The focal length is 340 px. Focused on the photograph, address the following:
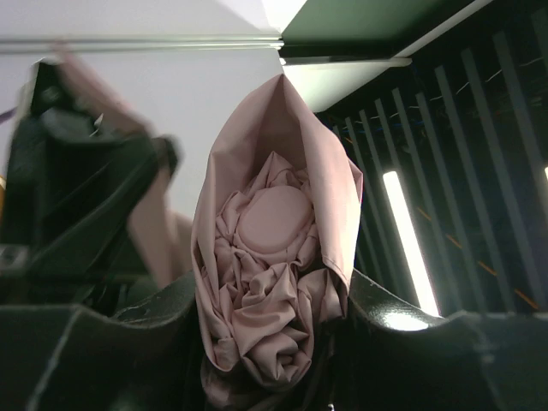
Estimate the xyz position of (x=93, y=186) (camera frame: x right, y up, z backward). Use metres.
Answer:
(-0.087, 0.009, -0.156)

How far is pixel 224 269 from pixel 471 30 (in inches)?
75.86

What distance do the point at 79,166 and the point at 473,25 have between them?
1890mm

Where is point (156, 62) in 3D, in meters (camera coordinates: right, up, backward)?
(-0.309, 0.363, -0.838)

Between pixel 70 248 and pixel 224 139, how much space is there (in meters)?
0.10

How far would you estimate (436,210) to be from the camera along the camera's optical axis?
1954 millimetres

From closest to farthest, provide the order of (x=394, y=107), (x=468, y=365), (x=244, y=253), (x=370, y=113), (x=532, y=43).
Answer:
(x=468, y=365) → (x=244, y=253) → (x=532, y=43) → (x=394, y=107) → (x=370, y=113)

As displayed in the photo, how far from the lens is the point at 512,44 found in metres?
1.45

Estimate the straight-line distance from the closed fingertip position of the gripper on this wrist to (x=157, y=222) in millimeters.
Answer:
53

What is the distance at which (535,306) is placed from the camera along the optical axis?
1.66 m

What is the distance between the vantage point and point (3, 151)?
2.207 feet

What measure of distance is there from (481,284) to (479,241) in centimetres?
25.7

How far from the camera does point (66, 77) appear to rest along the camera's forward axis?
0.22m

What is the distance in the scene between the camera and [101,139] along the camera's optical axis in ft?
0.52

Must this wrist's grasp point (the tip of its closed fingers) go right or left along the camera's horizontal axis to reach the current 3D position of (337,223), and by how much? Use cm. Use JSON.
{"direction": "right", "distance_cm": 1.7}

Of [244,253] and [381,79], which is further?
[381,79]

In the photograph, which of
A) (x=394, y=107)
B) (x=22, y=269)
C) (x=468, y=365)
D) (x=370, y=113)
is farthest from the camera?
(x=370, y=113)

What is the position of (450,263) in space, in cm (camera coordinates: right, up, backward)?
(101.9, -33.8, -197.9)

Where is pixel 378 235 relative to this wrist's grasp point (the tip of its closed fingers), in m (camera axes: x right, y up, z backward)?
(0.706, -0.190, -2.240)

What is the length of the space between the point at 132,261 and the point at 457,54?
1921mm

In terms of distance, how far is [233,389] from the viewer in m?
0.08

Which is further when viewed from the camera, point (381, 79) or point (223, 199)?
point (381, 79)

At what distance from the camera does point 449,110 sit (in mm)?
1740

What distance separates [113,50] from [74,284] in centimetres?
80.3

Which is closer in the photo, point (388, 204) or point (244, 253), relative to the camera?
point (244, 253)

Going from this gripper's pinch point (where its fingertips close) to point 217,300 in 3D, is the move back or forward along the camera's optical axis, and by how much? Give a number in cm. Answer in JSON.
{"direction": "back", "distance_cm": 6.0}

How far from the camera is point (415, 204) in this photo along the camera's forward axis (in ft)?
6.88
